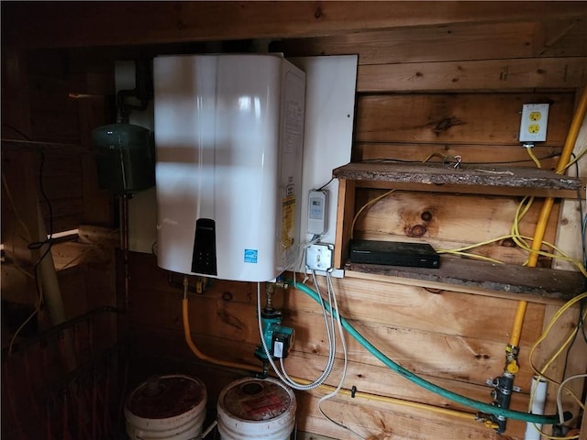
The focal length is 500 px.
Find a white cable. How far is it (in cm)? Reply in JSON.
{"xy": [330, 348], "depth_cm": 167.5}
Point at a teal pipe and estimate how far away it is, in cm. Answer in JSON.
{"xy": [425, 382], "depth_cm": 158.3}
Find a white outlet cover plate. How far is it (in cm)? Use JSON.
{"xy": [534, 122], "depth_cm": 147.8}
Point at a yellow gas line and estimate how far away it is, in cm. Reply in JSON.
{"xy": [322, 386], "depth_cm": 179.2}
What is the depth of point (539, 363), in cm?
157.4
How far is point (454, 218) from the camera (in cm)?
159.5
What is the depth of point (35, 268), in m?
1.682
